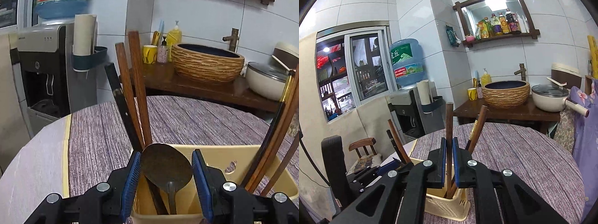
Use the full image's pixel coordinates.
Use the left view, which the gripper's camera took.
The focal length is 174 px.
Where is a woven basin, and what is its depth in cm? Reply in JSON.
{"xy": [207, 61], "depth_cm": 70.2}
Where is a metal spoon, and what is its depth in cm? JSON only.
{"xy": [166, 169], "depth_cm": 12.3}
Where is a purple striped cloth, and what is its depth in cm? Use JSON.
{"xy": [194, 118], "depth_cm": 49.9}
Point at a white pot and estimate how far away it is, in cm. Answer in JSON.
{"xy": [267, 84], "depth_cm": 66.2}
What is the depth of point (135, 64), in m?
0.114
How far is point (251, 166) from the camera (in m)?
0.161
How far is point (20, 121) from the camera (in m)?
0.693
